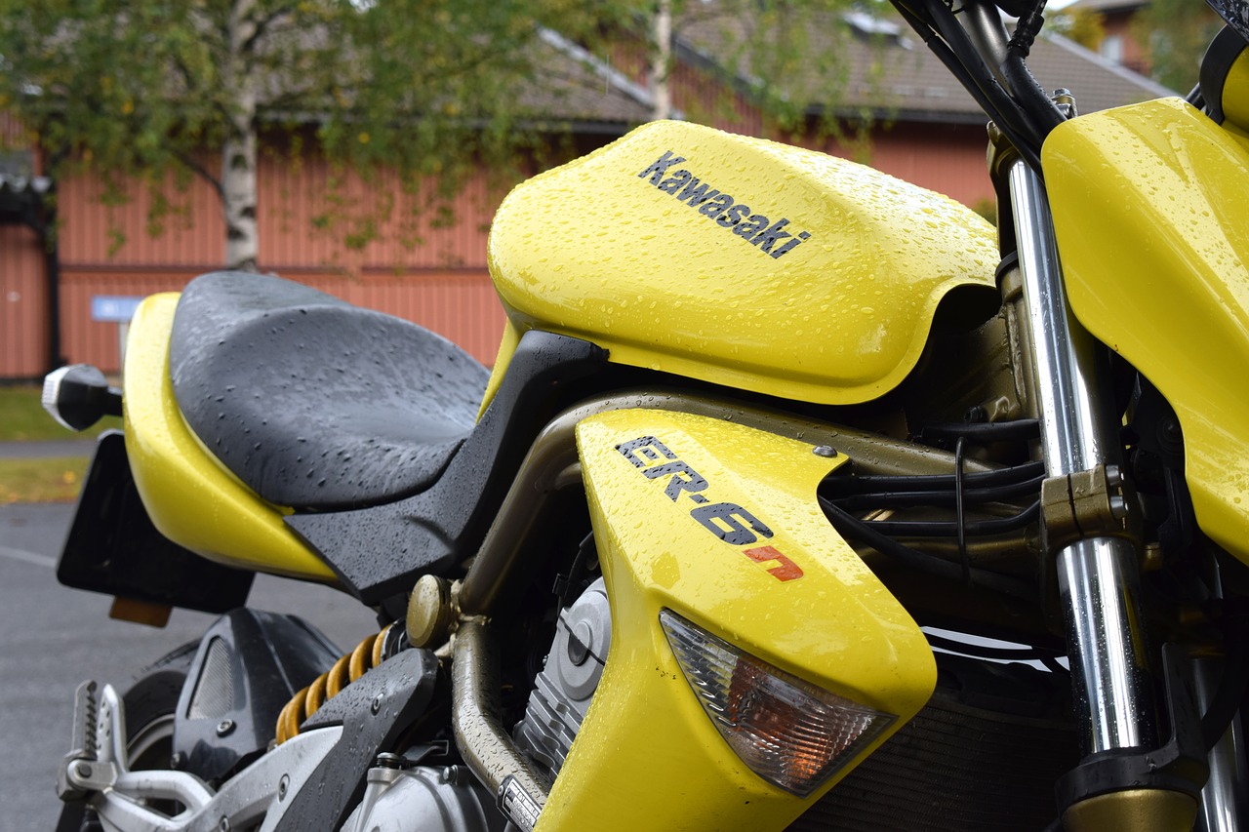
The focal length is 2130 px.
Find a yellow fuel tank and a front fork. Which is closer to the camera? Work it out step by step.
Yellow fuel tank: pixel (737, 260), depth ≈ 168.3 cm
Front fork: pixel (1100, 566), depth ≈ 140.2 cm
Depths: 140.2 < 168.3
Closer: front fork
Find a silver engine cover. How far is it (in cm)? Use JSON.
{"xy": [567, 679], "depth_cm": 168.9}
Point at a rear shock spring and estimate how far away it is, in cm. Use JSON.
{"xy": [331, 684], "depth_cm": 206.9}
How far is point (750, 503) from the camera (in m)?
1.522
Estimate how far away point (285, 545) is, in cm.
211.1
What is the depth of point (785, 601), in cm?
145.4
